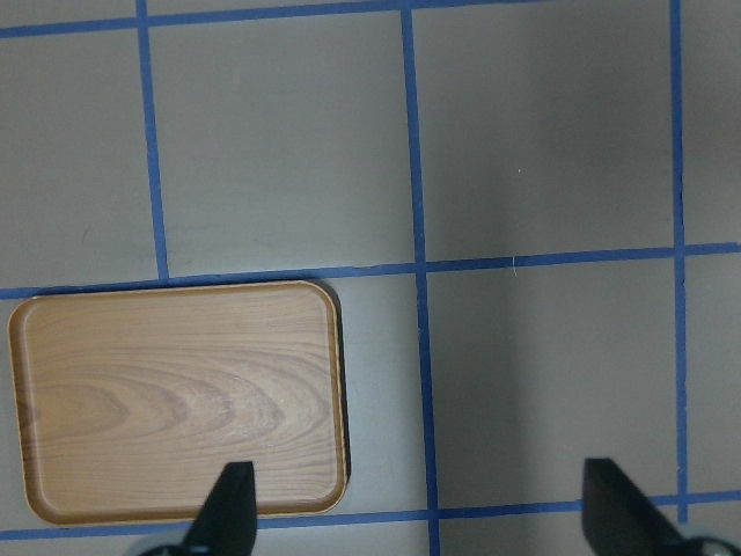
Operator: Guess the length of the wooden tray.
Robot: 31.2 centimetres
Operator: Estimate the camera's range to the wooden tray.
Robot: 51.3 centimetres
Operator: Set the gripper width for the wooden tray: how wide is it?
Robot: 22.2 centimetres
